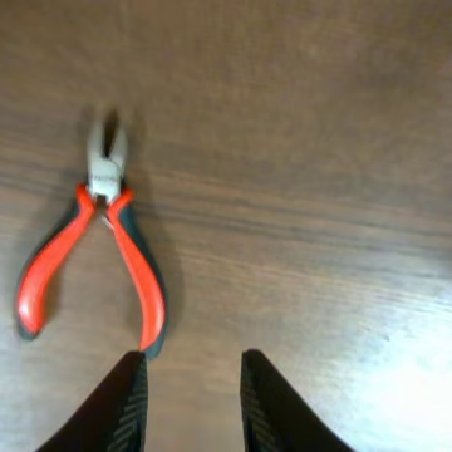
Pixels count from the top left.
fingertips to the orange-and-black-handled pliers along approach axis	3.9 in
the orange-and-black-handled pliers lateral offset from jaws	left 1.5 in
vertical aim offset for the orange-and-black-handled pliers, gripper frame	up 0.9 in
